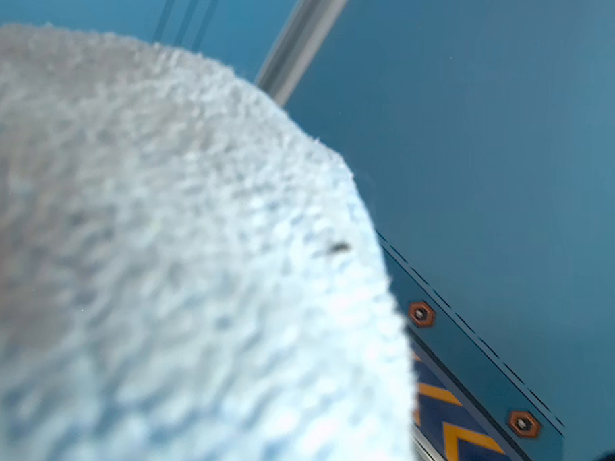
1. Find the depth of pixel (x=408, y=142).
692 millimeters
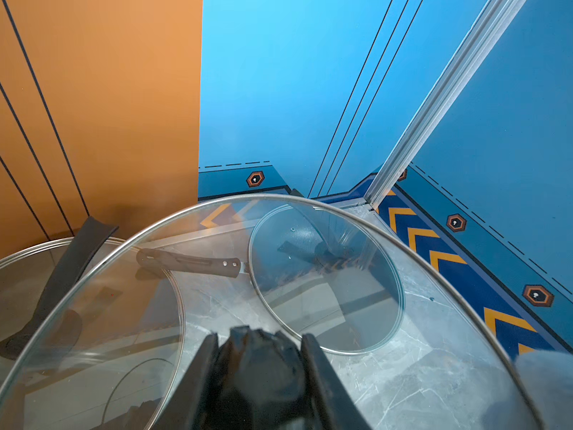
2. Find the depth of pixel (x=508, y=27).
541 millimeters
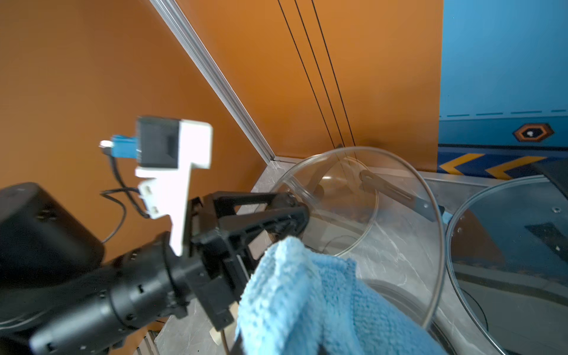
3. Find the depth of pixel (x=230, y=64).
638 millimeters
